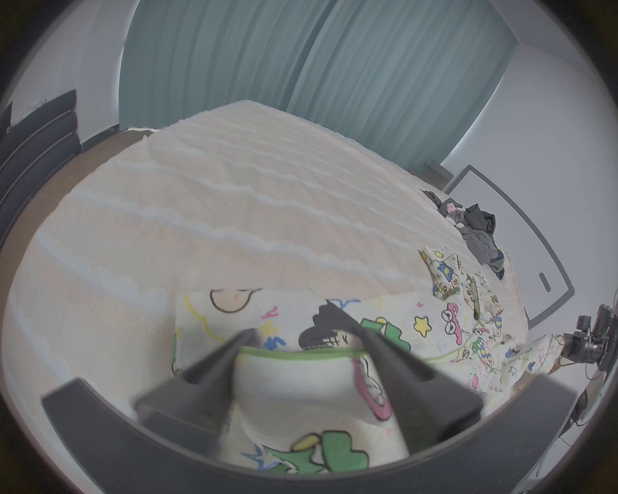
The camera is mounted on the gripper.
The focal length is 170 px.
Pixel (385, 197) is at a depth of 40.8 centimetres.
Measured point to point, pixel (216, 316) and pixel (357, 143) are 121.2 centimetres apart.
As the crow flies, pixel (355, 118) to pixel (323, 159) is 112.5 centimetres.
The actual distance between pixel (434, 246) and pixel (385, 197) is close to 17.8 centimetres.
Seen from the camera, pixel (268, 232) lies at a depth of 17.0 centimetres.
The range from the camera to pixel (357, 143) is 97.9 centimetres.
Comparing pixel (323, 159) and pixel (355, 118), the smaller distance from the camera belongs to pixel (323, 159).
